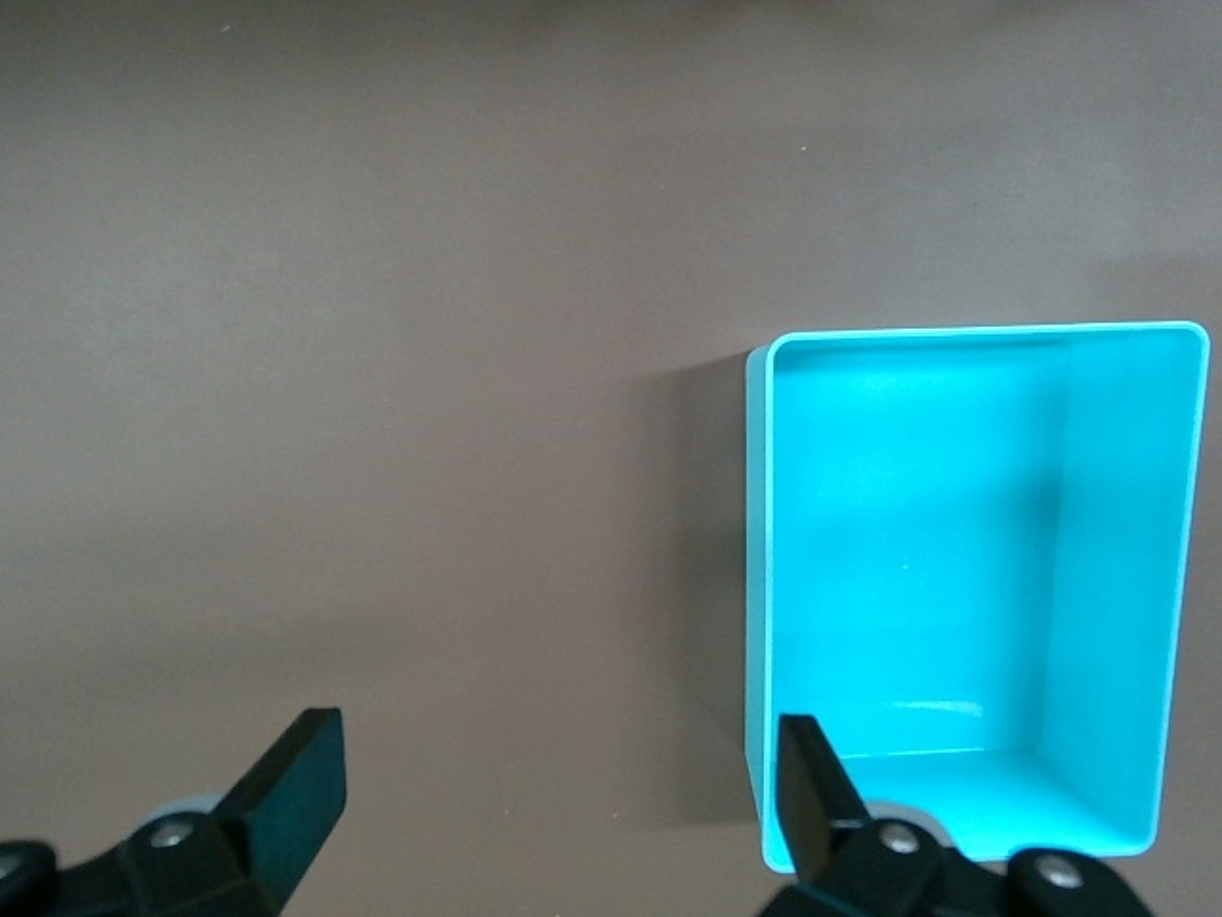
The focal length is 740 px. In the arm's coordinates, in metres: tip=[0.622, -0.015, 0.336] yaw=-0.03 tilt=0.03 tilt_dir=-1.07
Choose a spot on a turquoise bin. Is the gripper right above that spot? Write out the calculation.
Turquoise bin: pixel (969, 495)
Spot straight below the gripper: (587, 479)
Error right in the picture ≈ 0.261 m
Error up in the picture ≈ -0.015 m
Picture right, in the arm's axes = (cos(yaw), sin(yaw)) = (cos(-0.03), sin(-0.03)) = (1.000, -0.030)
Picture up, in the arm's axes = (-sin(yaw), cos(yaw)) = (0.030, 1.000)
Move = error right · picture right + error up · picture up = 0.261 · (1.000, -0.030) + (-0.015) · (0.030, 1.000) = (0.261, -0.023) m
New position = tip + move = (0.622, -0.015) + (0.261, -0.023) = (0.883, -0.038) m
Distance to move = √(0.261² + (-0.023)²) = 0.262 m
Lined up (within 0.02 m)? 0.262 ≥ 0.02, so no
